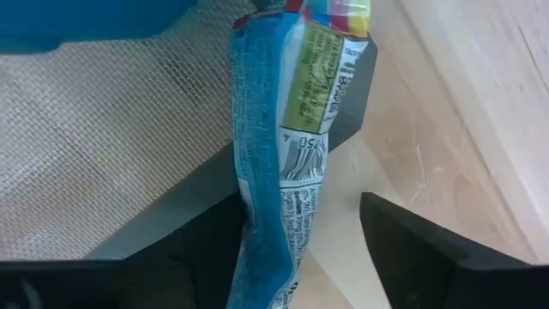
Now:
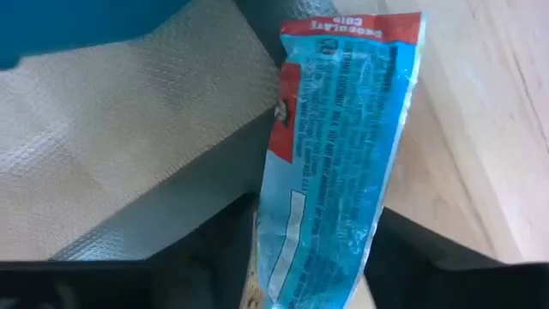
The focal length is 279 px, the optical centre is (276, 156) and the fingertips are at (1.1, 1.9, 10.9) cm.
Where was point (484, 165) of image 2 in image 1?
[500, 140]
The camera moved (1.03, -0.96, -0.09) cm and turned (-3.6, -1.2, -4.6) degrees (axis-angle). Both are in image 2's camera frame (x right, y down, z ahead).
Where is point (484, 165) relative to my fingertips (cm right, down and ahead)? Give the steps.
Match in image 1: (500, 140)
Lens distortion: small
With the camera's turn undone = (500, 140) rotated by (3.6, 1.2, 4.6) degrees = (512, 141)
Parallax in x = 512 − 484 = 28 px
Pixels from centre = 512 − 276 = 236 px
Depth = (focal length × move right − pixels from centre × move ahead) / parallax = (279 × 1.03 − 236 × (-0.09)) / 28 = (287.37 − (-21.24)) / 28 = 308.61 / 28 = 11.0 cm
Right of the camera = (x − centre x) × depth / focal length = (484 − 276) × 11.0 / 279 = 8.2 cm
Down from the camera = (y − centre y) × depth / focal length = (165 − 156) × 11.0 / 279 = 0.4 cm
Offset = (right, down, depth) − fingertips = (8.2, 0.4, 11.0) − (1.1, 1.9, 10.9) = (7.1, -1.5, 0.1) cm
Would the fingertips close on that exact spot? no
